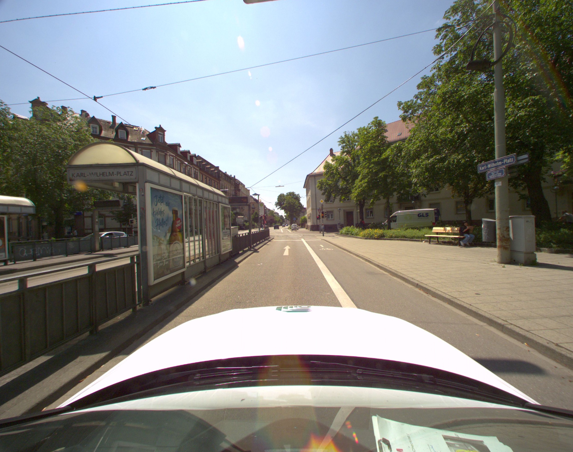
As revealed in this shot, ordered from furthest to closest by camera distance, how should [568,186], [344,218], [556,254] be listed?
[344,218], [568,186], [556,254]

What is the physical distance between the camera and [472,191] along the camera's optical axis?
22441 mm

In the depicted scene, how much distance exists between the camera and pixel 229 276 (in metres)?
6.49

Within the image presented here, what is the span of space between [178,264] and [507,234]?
28.9 feet

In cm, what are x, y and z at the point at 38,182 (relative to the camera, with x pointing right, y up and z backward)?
(-1983, 331, -1690)

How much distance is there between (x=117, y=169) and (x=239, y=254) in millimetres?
7344

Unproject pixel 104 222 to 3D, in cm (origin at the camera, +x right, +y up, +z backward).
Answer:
(-2894, 29, -3343)

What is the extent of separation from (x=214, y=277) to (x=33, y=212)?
9.47 m

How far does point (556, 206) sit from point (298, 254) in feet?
80.7

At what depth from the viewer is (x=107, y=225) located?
1321 inches

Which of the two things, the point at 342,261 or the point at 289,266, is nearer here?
the point at 289,266

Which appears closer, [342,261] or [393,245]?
[342,261]

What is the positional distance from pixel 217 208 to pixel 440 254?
8572mm

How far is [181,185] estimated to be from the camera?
17.0ft

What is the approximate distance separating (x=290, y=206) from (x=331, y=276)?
6272 centimetres

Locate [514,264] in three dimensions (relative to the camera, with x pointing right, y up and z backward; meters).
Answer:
(6.30, -1.11, -6.05)

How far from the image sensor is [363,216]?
35972 mm

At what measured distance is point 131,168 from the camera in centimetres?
390

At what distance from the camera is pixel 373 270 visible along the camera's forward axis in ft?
22.4

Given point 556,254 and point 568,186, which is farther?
point 568,186

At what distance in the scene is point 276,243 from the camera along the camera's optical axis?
18.1m

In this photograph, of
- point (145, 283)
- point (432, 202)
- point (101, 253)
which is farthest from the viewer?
point (432, 202)

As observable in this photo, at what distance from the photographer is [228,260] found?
8.92 meters
